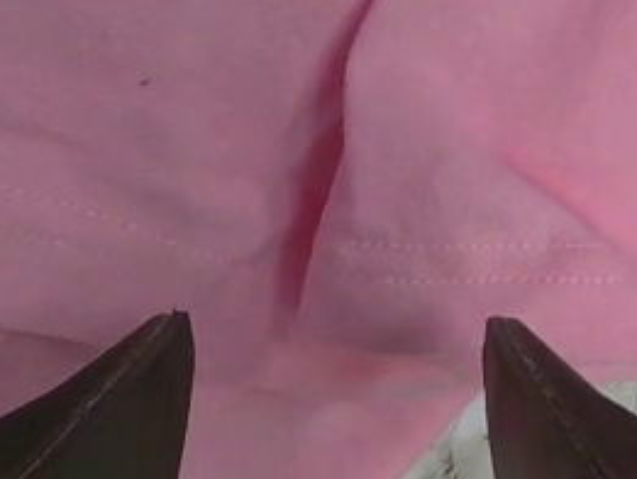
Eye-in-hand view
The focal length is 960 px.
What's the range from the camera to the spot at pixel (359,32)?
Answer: Close to 0.155 meters.
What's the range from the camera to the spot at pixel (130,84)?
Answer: Close to 0.148 meters.
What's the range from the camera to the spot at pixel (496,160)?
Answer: Close to 0.167 meters.
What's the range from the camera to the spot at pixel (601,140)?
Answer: Close to 0.176 meters.
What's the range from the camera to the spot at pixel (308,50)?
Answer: Close to 0.155 meters.
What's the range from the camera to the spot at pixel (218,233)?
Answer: Close to 0.165 meters.
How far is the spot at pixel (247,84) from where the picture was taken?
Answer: It's about 0.155 meters away.
